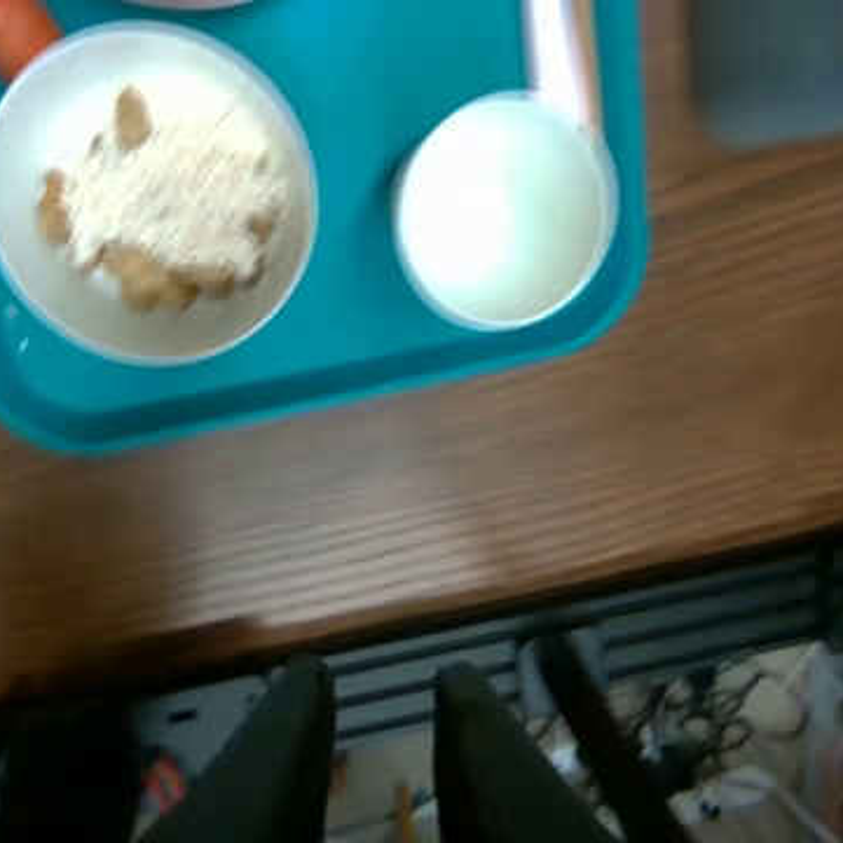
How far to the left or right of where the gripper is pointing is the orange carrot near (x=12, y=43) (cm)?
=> 13.3 centimeters to the left
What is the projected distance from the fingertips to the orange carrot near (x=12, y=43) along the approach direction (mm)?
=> 231 millimeters
